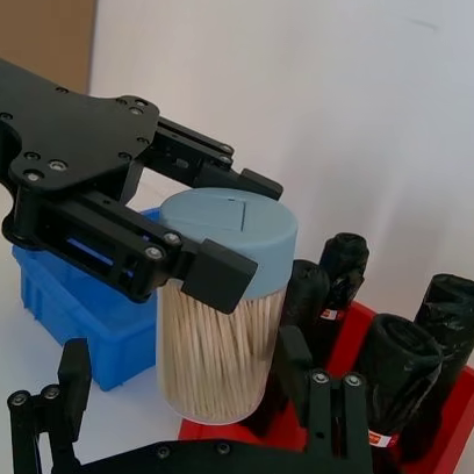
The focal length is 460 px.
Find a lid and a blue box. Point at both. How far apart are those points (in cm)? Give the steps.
Lid: at (250, 223), depth ≈ 15.6 cm
Blue box: at (72, 304), depth ≈ 40.7 cm
Gap across the image ≈ 14.2 cm
Depth gap = 40.7 - 15.6 = 25.1 cm
Straight-line distance = √(gap across the image² + depth gap²) = √(14.2² + 25.1²) = 28.8 cm
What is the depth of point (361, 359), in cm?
30.1
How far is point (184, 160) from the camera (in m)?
0.195
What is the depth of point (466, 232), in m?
0.483
